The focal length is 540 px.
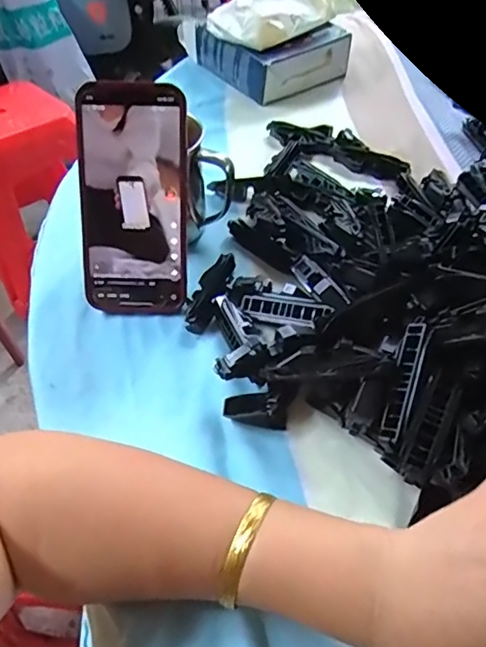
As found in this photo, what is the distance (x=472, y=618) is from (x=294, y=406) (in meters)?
0.169

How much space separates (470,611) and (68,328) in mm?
323

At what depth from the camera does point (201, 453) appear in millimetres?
334

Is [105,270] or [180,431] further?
[105,270]

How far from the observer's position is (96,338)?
0.405 meters

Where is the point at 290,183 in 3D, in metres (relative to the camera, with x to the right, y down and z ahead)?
(0.045, -0.133, 0.519)

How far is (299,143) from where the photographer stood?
568 millimetres

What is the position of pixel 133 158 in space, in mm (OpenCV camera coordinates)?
(-79, -118, 390)

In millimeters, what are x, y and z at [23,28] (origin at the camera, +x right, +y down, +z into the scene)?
(-771, -1037, 1919)

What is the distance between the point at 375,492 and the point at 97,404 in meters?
0.189

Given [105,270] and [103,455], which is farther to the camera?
[105,270]

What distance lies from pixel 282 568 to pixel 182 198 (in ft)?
0.882

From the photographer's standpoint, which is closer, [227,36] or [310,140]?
[310,140]

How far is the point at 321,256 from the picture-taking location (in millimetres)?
433

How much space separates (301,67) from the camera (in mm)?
654

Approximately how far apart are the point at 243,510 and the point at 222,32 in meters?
0.601

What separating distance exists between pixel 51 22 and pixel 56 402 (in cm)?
198.1

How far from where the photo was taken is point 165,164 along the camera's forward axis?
1.278 feet

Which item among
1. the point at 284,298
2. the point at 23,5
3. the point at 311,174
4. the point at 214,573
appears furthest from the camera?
the point at 23,5

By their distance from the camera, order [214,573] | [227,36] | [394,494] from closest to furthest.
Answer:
[214,573], [394,494], [227,36]

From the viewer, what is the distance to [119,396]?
0.368m

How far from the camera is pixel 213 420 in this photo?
0.345 m

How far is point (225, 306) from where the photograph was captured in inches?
15.72
